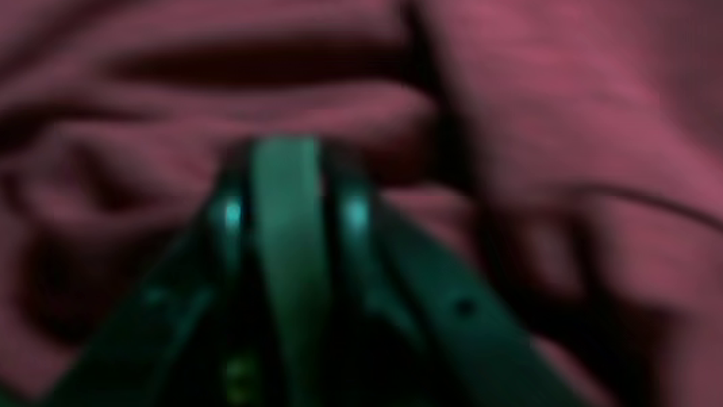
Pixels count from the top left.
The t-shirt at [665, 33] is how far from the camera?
161 mm.
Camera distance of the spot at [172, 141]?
154 mm.
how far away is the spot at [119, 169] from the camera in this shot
150 mm.
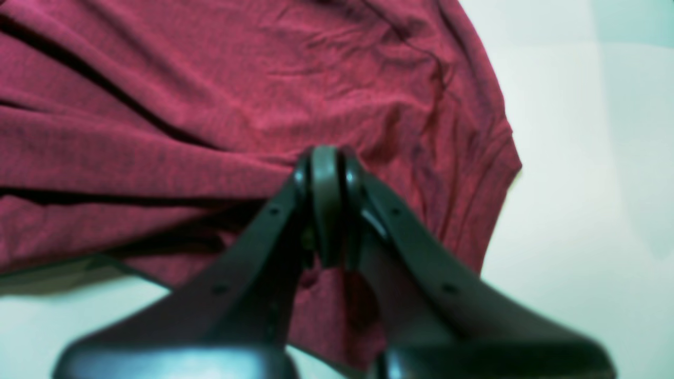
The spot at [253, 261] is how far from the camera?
65 mm.
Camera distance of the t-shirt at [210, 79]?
179 mm.
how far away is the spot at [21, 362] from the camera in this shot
134 mm.
